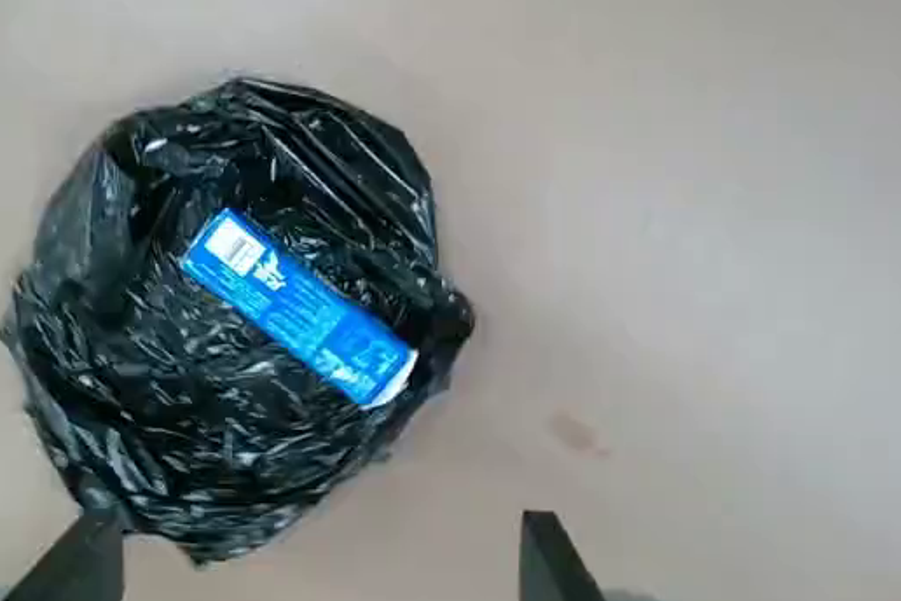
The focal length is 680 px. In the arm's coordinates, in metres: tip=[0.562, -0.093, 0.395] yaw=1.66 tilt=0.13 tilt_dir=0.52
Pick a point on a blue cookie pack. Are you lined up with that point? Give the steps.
Blue cookie pack: pixel (302, 308)
Spot straight below the gripper: (331, 245)
Gap right in the image: about -0.021 m
Gap up in the image: about -0.037 m
Image right, in the arm's axes = (cos(yaw), sin(yaw)) = (cos(1.66), sin(1.66)) = (-0.089, 0.996)
Image up, in the arm's axes = (-sin(yaw), cos(yaw)) = (-0.996, -0.089)
Move = gap right * image right + gap up * image up = -0.021 * (-0.089, 0.996) + (-0.037) * (-0.996, -0.089) = (0.039, -0.018) m
Goal = tip + move = (0.562, -0.093) + (0.039, -0.018) = (0.601, -0.111) m
Length of the move = sqrt(0.039^2 + (-0.018)^2) = 0.043 m
Lined up (within 0.02 m)? 0.043 >= 0.02, so no
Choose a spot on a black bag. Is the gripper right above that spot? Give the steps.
Black bag: pixel (149, 378)
Spot straight below the gripper: (331, 245)
Gap right in the image: about -0.154 m
Gap up in the image: about -0.112 m
Image right, in the arm's axes = (cos(yaw), sin(yaw)) = (cos(1.66), sin(1.66)) = (-0.089, 0.996)
Image up, in the arm's axes = (-sin(yaw), cos(yaw)) = (-0.996, -0.089)
Move = gap right * image right + gap up * image up = -0.154 * (-0.089, 0.996) + (-0.112) * (-0.996, -0.089) = (0.125, -0.143) m
Goal = tip + move = (0.562, -0.093) + (0.125, -0.143) = (0.687, -0.236) m
Length of the move = sqrt(0.125^2 + (-0.143)^2) = 0.190 m
Lined up (within 0.02 m)? 0.190 >= 0.02, so no
